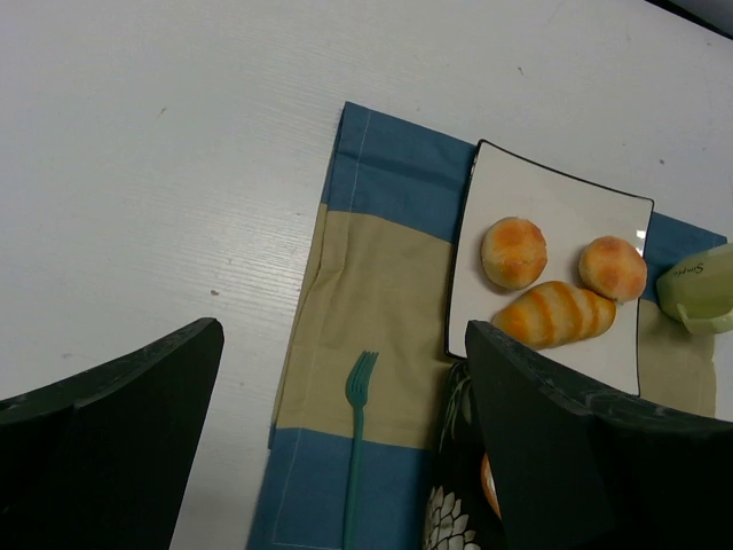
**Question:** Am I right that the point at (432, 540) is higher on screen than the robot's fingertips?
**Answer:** No

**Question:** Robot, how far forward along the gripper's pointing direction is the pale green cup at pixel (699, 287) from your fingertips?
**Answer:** 0.193m

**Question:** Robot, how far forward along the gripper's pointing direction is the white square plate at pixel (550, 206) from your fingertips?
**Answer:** 0.273m

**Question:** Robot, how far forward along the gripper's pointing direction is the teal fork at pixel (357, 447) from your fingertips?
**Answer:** 0.051m

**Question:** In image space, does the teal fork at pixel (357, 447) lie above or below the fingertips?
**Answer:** Below

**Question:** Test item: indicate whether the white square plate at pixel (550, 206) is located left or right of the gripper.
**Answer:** Right

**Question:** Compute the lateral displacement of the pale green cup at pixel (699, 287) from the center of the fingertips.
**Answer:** 0.341m to the right

